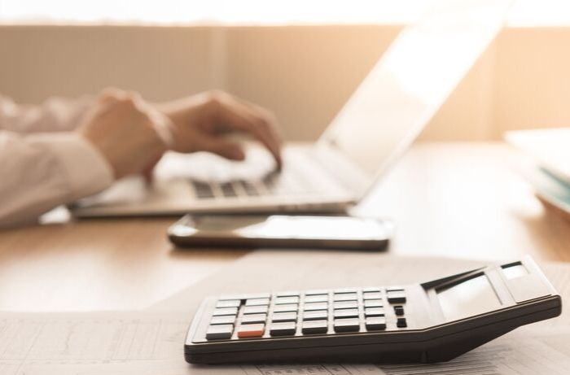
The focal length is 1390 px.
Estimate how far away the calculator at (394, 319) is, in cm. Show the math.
Opposite edges: (183, 347), (561, 300)
Physical size across the line of sight ≈ 17.7 cm
Size in pixels = √((561 - 183)² + (347 - 300)²) = 381 px
Distance from the camera = focal length × physical size / size in pixels = 1390 × 17.7 / 381 = 64.6 cm
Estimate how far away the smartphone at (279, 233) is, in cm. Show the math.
Opposite edges: (167, 230), (392, 234)
Physical size across the line of sight ≈ 13.7 cm
Size in pixels = √((392 - 167)² + (234 - 230)²) = 225 px
Distance from the camera = focal length × physical size / size in pixels = 1390 × 13.7 / 225 = 84.6 cm
